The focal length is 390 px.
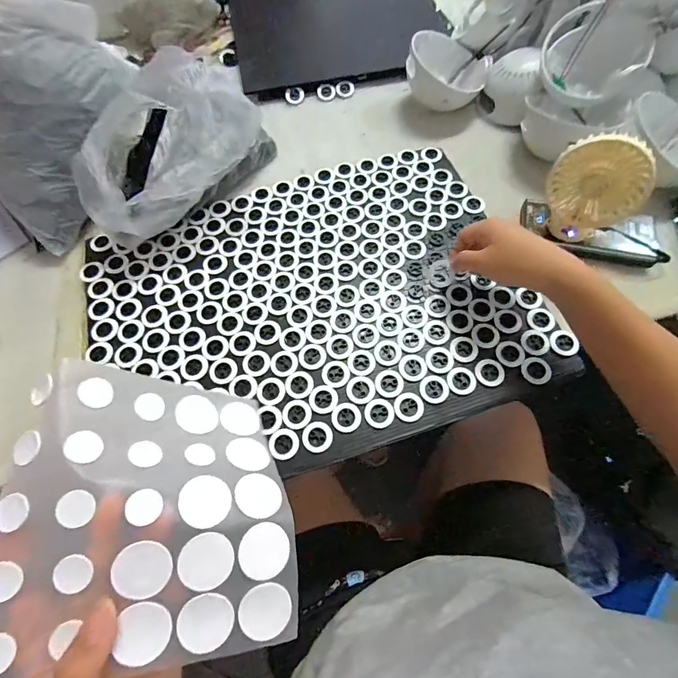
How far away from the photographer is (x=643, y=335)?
1.040ft

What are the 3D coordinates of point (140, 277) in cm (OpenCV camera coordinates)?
(-23.4, -7.3, 45.5)

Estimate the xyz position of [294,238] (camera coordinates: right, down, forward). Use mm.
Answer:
(-55, -123, 474)

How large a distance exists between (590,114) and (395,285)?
359 millimetres

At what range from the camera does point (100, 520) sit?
7.72 inches

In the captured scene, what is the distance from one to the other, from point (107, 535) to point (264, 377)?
0.700 feet

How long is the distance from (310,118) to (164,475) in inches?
21.61

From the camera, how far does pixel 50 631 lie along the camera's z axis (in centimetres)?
18.8

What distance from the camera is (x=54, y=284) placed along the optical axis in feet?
1.50

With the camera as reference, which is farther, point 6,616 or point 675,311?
point 675,311

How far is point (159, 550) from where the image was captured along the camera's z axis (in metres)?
0.20

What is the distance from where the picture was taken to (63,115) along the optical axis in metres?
0.42

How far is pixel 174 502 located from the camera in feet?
0.69

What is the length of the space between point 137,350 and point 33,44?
0.33 metres

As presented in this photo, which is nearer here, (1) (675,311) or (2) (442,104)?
(1) (675,311)

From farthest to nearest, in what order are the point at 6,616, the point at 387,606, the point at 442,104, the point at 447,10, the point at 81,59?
1. the point at 447,10
2. the point at 442,104
3. the point at 81,59
4. the point at 387,606
5. the point at 6,616

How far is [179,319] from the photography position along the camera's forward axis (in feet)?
1.41

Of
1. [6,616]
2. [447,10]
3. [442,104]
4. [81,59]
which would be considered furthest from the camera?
[447,10]

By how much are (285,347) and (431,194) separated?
27.8cm

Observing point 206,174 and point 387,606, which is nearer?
point 387,606

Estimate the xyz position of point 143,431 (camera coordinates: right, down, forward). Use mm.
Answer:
(-116, 55, 230)

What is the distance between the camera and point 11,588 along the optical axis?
0.19 metres

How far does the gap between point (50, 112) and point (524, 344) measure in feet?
1.84
